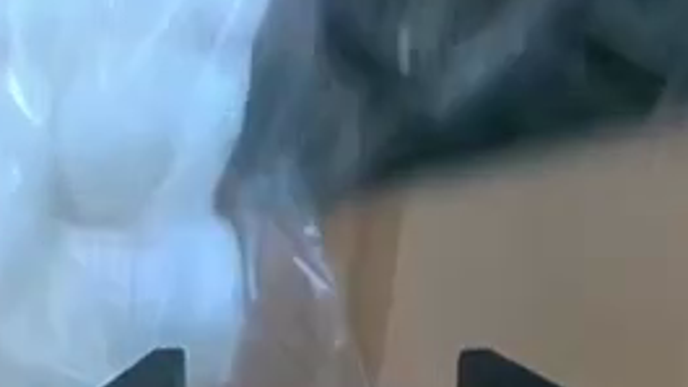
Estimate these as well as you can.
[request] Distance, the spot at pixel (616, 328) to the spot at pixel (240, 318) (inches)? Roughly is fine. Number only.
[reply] 2
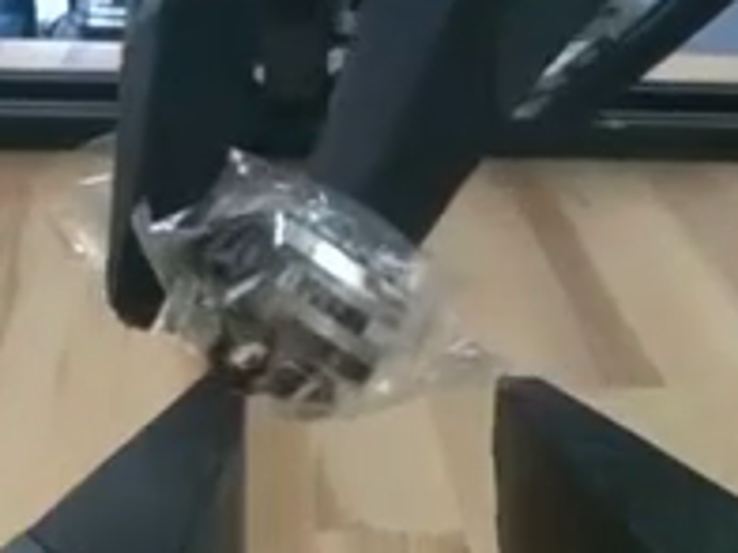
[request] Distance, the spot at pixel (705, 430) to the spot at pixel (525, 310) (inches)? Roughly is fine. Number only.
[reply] 4
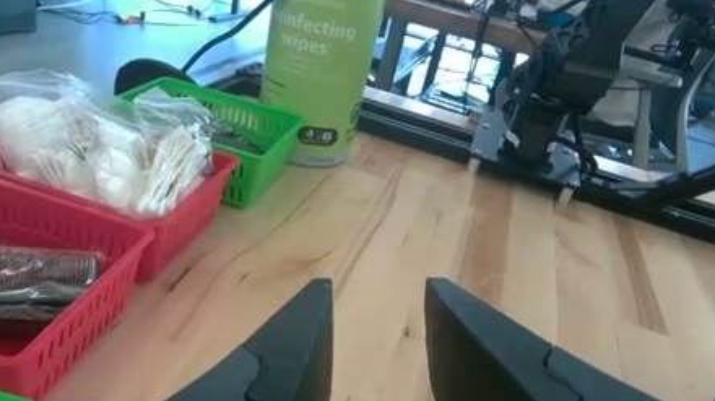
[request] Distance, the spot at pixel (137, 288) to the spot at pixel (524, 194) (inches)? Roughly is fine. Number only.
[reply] 17
